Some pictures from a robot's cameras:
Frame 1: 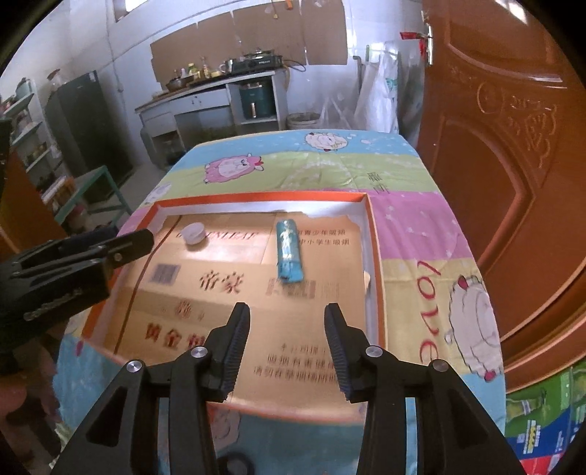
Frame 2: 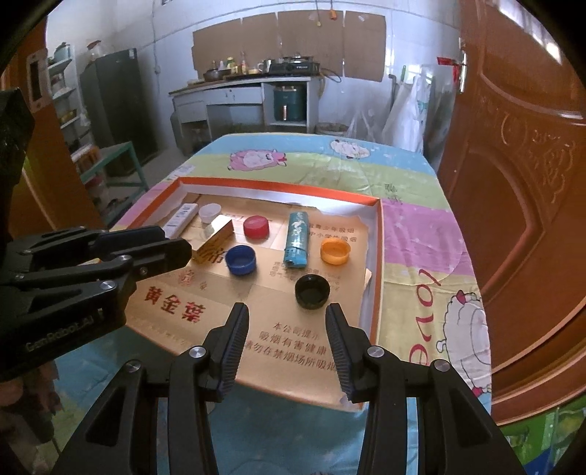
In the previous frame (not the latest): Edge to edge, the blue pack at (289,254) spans 0.9 inches.
